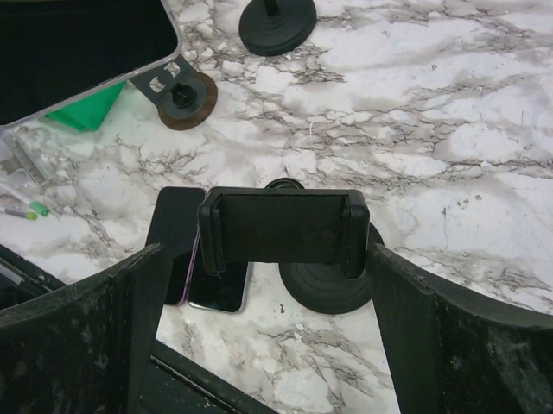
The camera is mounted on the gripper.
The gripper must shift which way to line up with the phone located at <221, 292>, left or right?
Left

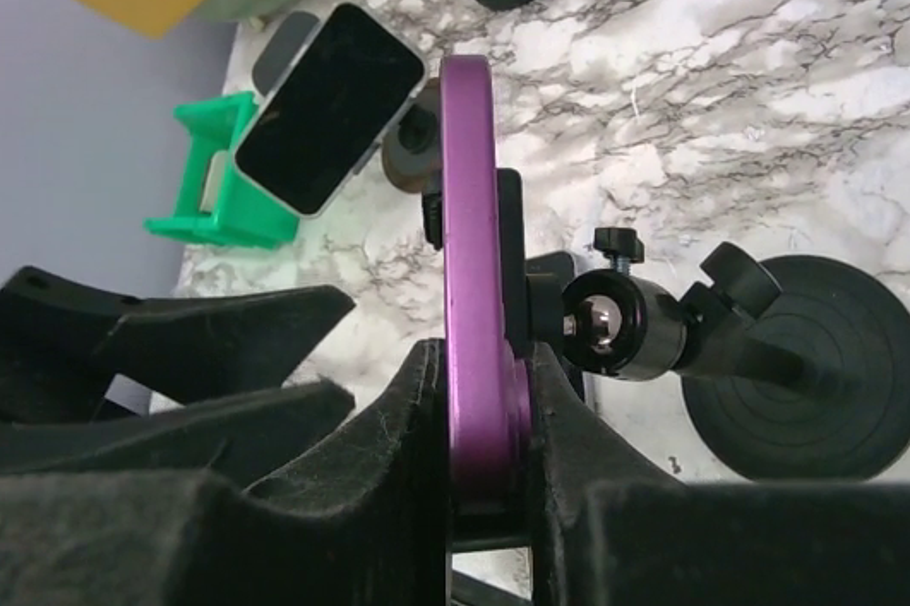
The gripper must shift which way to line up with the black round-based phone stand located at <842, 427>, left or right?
Right

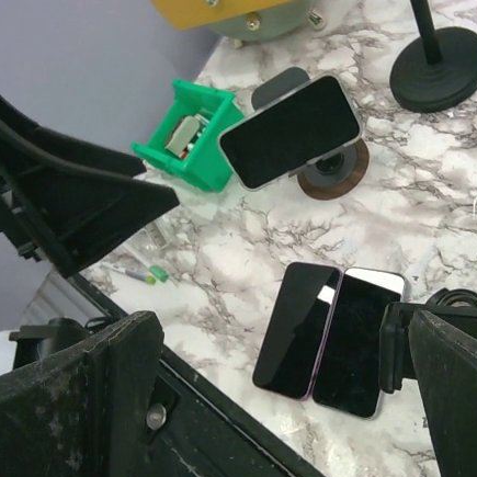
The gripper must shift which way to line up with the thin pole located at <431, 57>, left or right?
Right

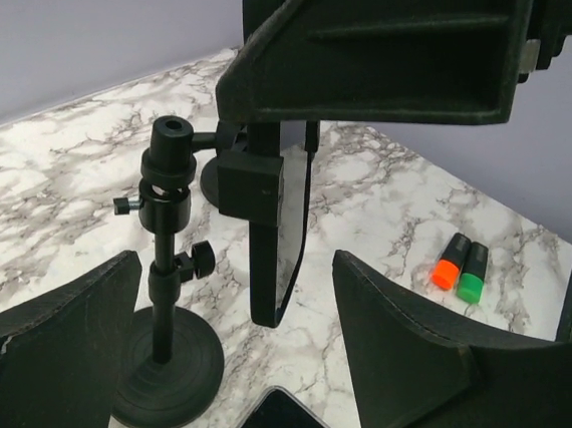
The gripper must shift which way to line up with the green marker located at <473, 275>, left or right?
Right

